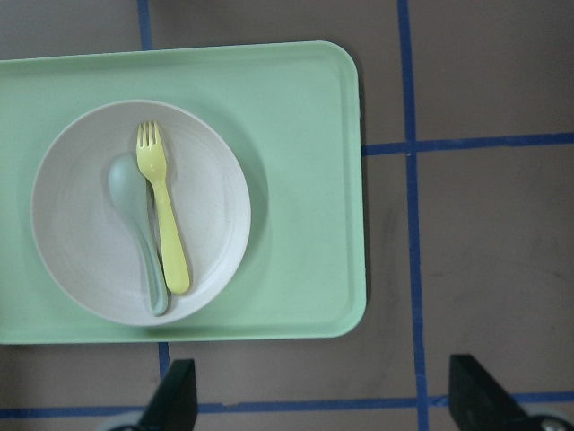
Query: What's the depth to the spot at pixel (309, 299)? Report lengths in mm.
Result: Approximately 394 millimeters.
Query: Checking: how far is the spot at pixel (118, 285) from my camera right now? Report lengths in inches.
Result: It's about 15.8 inches away.
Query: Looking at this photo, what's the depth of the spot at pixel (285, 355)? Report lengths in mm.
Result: Close to 398 millimeters.
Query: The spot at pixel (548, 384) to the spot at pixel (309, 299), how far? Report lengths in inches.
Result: Close to 9.4 inches.
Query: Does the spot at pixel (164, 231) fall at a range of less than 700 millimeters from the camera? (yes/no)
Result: yes
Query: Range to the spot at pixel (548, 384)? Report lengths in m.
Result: Roughly 0.389 meters.
